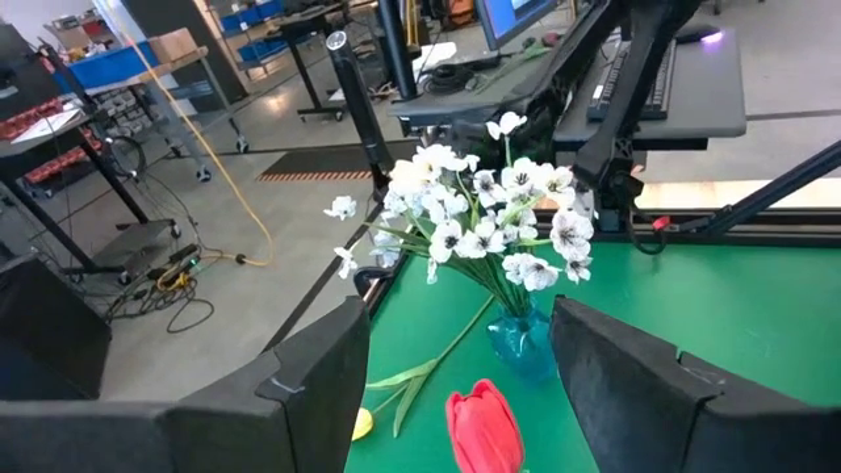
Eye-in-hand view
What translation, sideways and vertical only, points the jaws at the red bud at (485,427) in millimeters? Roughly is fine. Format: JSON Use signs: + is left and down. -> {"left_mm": -17, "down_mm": 86}
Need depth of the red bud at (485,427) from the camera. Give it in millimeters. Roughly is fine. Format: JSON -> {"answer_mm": 187}
